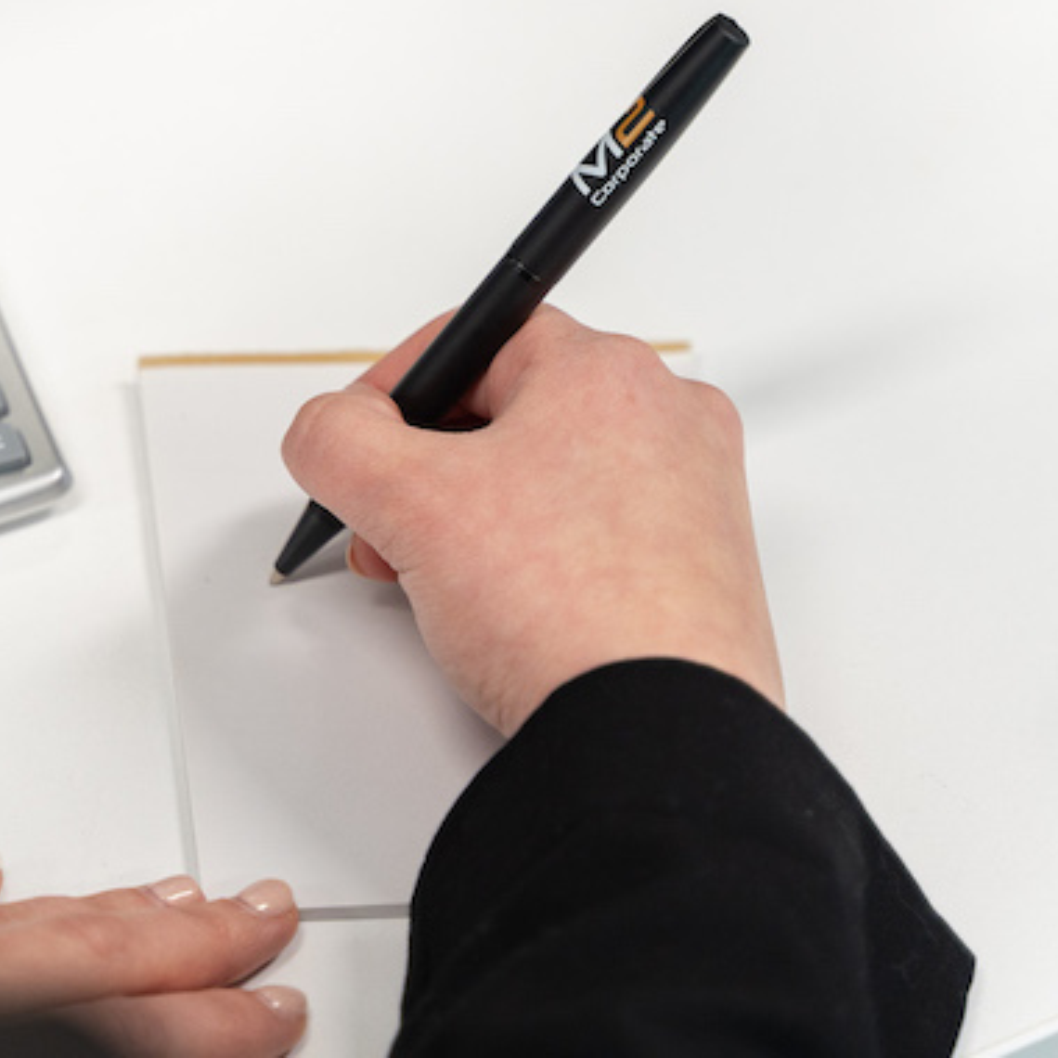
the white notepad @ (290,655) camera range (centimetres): 58
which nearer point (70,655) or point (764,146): point (70,655)
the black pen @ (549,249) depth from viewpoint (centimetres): 58
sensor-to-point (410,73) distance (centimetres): 70
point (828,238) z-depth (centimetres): 67
